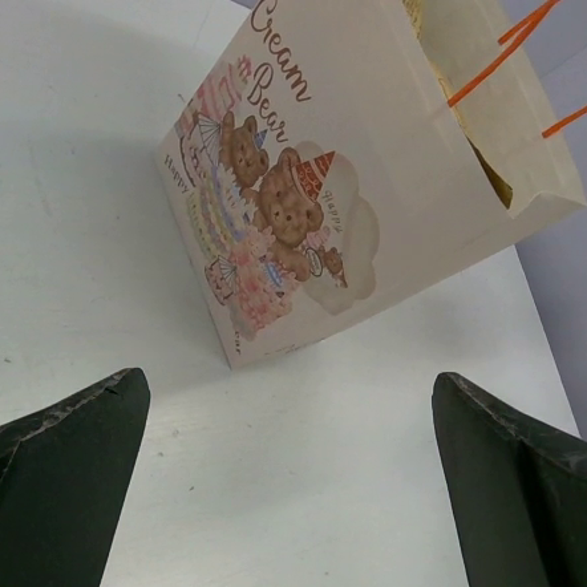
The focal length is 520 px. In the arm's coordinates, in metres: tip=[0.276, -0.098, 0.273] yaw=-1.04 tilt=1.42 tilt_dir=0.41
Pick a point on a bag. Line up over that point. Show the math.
Bag: pixel (330, 185)
Spot straight below the gripper: (50, 501)
Error right in the image ~ 0.074 m
Error up in the image ~ 0.165 m
Image right, in the arm's axes = (cos(yaw), sin(yaw)) = (cos(-1.04), sin(-1.04)) = (0.506, -0.862)
Image up, in the arm's axes = (-sin(yaw), cos(yaw)) = (0.862, 0.506)
Move = error right * image right + error up * image up = 0.074 * (0.506, -0.862) + 0.165 * (0.862, 0.506) = (0.180, 0.020) m
New position = tip + move = (0.276, -0.098) + (0.180, 0.020) = (0.456, -0.078) m
Length of the move = sqrt(0.180**2 + 0.020**2) = 0.181 m
Already lined up (within 0.02 m)? 0.181 >= 0.02, so no
